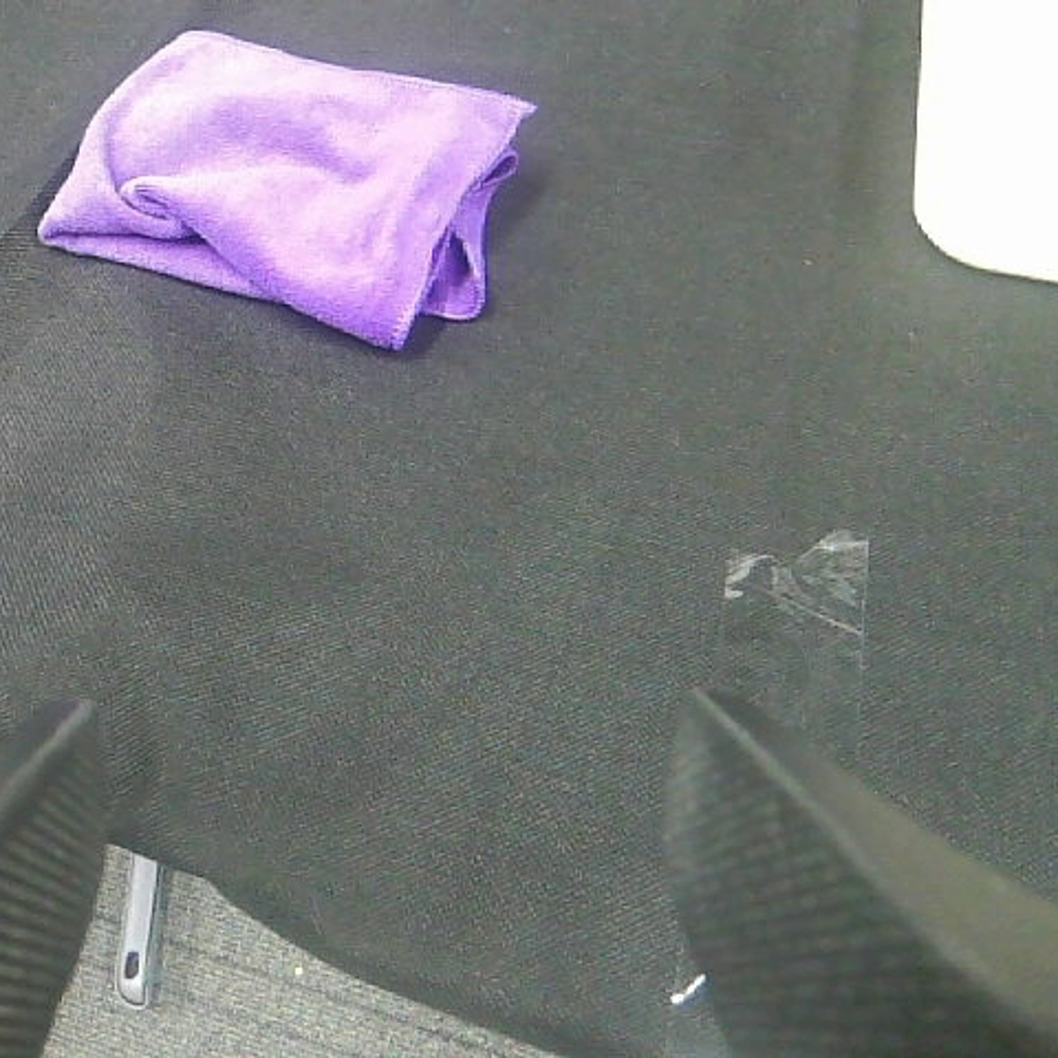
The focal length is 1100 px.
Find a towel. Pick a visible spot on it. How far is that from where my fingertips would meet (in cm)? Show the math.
Where the fingertips would meet: at (381, 777), depth ≈ 12.0 cm
Towel: at (294, 186), depth ≈ 46.8 cm
Forward = object depth - fingertip depth = 46.8 - 12.0 = 34.8 cm
Right of the fingertips ≈ -3.6 cm
Down from the fingertips ≈ -16.1 cm
Distance = √(forward² + right² + down²) = √(34.8² + (-3.6)² + (-16.1)²) = 38.5 cm
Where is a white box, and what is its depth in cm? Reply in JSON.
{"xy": [1008, 133], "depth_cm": 47.9}
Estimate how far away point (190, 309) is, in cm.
44.7
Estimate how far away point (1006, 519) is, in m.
0.380
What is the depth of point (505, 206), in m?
0.477
